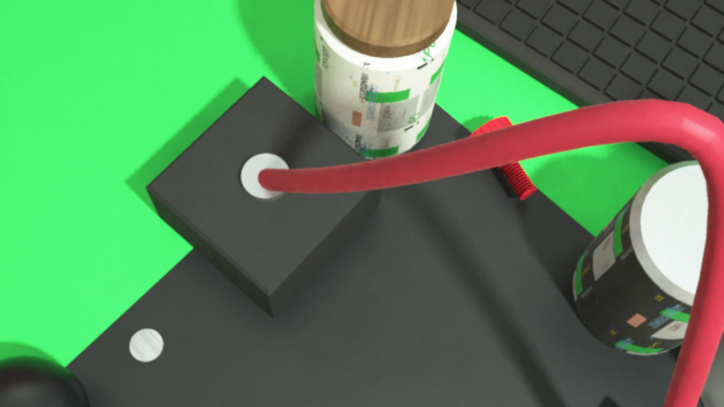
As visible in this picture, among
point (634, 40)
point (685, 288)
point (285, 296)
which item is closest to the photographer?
point (685, 288)

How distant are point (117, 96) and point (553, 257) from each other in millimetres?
278

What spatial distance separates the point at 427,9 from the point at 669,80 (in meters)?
0.20

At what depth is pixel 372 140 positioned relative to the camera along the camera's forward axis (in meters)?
0.52

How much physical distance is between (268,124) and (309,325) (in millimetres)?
114

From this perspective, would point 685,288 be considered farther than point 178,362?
No

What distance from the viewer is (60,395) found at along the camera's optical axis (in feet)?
1.44

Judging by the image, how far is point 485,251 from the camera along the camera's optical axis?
533 millimetres

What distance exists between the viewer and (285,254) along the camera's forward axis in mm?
475

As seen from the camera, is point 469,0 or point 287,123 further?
point 469,0

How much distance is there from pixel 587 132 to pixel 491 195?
279mm

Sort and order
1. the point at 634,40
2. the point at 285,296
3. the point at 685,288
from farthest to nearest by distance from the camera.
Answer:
the point at 634,40
the point at 285,296
the point at 685,288

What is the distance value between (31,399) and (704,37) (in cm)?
44.0

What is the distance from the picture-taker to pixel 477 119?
1.851ft

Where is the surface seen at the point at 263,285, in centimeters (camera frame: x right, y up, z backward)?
(-5.0, -4.2, -46.8)

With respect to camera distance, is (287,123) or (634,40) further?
(634,40)

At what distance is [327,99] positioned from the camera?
50.2 centimetres

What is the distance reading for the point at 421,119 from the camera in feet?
1.70

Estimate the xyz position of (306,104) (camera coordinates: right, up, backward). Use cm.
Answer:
(-3.4, 6.1, -56.2)

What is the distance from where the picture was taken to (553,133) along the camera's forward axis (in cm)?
27.7

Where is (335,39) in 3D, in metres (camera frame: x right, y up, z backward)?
(-0.013, 0.079, -0.445)

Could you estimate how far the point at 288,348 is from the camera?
50.8 cm

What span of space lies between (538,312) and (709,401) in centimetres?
10.2
